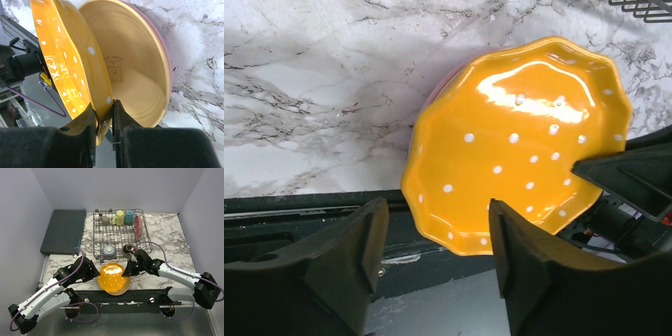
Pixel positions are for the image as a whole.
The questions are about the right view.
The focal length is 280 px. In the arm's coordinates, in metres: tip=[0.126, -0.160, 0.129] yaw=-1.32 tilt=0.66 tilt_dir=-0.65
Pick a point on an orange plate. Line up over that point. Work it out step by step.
Orange plate: at (525, 140)
Where the gripper would land: (371, 138)
Gap right in the image: about 0.105 m
Gap up in the image: about 0.003 m
Image right, in the arm's axes = (cos(yaw), sin(yaw)) = (cos(-1.32), sin(-1.32)) = (0.248, -0.969)
Image up, in the arm's axes = (-sin(yaw), cos(yaw)) = (0.969, 0.248)
Move = gap right * image right + gap up * image up = 0.105 * (0.248, -0.969) + 0.003 * (0.969, 0.248) = (0.029, -0.101) m
Goal = tip + move = (0.126, -0.160) + (0.029, -0.101) = (0.155, -0.261) m
Distance to move = sqrt(0.029^2 + (-0.101)^2) = 0.105 m
Already lined up (within 0.02 m)? 0.105 >= 0.02, so no
